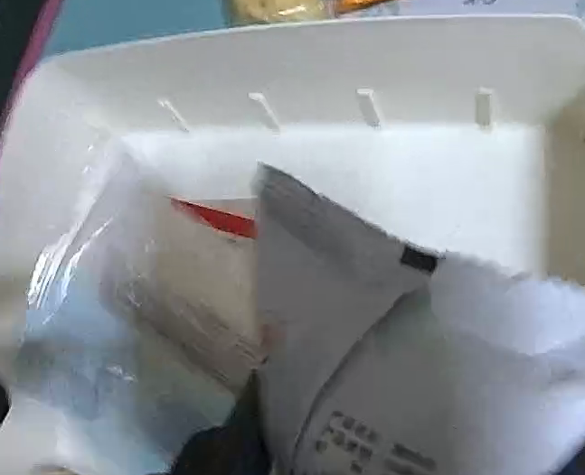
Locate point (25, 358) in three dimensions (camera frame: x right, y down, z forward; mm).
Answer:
(-153, 66, 281)

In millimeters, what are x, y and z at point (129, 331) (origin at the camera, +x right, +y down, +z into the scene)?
(-78, 43, 250)

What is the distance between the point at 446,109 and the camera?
0.27 meters

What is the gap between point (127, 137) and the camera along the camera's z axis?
1.128 feet

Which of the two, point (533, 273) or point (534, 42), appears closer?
point (534, 42)

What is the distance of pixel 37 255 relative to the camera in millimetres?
296

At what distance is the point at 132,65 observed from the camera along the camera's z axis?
0.908 ft

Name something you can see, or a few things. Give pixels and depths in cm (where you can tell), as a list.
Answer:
- grey-white snack bag (447, 385)
- white bin (331, 60): 25.0 cm

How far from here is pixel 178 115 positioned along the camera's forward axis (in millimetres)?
318

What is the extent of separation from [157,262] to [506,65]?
18.1 centimetres

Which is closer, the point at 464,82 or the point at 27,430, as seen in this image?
the point at 464,82

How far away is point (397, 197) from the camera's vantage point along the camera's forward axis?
277mm

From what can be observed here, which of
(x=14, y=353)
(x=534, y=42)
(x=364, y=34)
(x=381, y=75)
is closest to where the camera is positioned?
(x=534, y=42)

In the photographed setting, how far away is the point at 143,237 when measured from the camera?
254 millimetres

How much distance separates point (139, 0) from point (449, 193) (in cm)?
29.4

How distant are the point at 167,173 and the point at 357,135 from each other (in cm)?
11.8

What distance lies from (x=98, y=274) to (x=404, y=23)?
0.588 ft

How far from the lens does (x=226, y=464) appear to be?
89 millimetres
